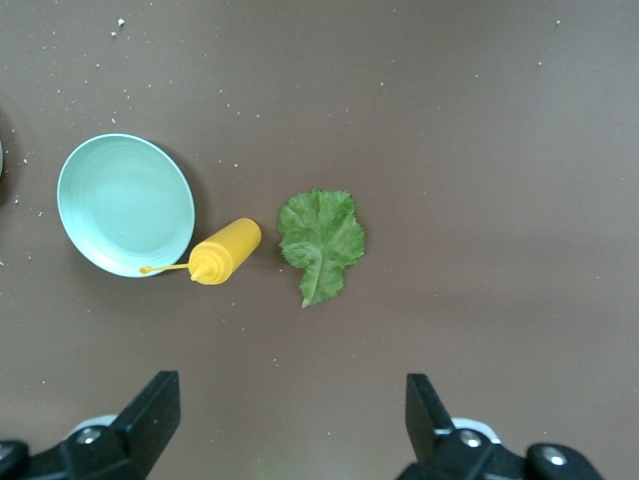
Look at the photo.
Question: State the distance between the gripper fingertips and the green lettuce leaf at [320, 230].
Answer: 14.4 inches.

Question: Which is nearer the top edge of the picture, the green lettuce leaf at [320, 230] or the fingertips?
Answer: The green lettuce leaf at [320, 230].

